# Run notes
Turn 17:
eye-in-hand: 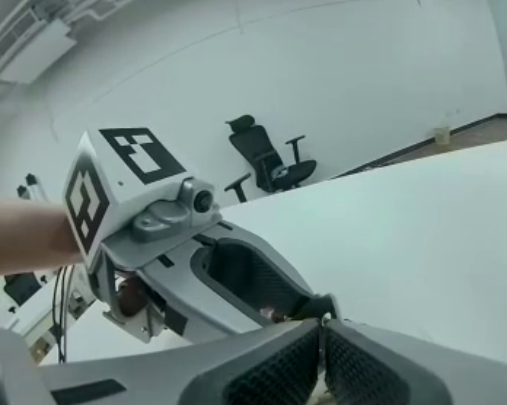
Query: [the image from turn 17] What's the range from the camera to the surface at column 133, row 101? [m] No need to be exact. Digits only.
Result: 2.4
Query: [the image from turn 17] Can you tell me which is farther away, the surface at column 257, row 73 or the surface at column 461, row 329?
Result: surface at column 257, row 73
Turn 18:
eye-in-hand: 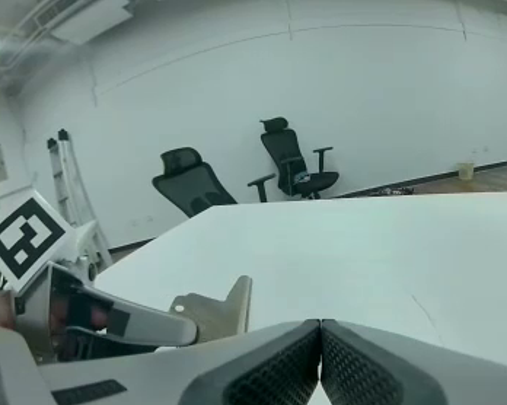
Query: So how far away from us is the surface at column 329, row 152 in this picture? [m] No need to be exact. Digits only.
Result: 2.5
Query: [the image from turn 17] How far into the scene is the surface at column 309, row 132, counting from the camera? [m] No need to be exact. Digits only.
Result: 2.4
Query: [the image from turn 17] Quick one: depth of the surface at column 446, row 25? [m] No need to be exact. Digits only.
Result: 1.9
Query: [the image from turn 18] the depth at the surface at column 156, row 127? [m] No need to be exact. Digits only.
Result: 2.6
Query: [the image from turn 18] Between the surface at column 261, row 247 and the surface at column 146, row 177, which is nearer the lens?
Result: surface at column 261, row 247
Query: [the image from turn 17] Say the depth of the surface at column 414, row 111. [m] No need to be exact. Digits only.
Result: 2.3
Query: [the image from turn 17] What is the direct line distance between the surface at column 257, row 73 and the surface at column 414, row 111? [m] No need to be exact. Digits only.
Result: 2.1
